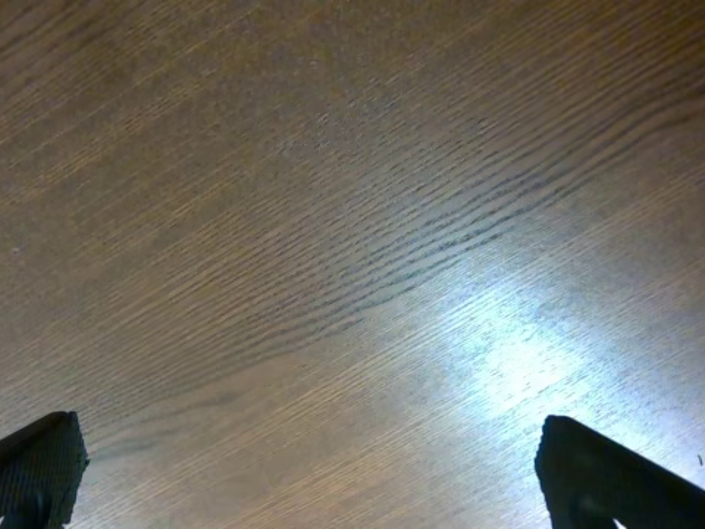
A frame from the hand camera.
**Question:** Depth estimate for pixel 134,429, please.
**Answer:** 24.0 cm

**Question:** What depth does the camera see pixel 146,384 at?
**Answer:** 23.4 cm

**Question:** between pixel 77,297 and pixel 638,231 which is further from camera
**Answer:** Pixel 638,231

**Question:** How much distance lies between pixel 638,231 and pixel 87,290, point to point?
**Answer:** 28.1 cm

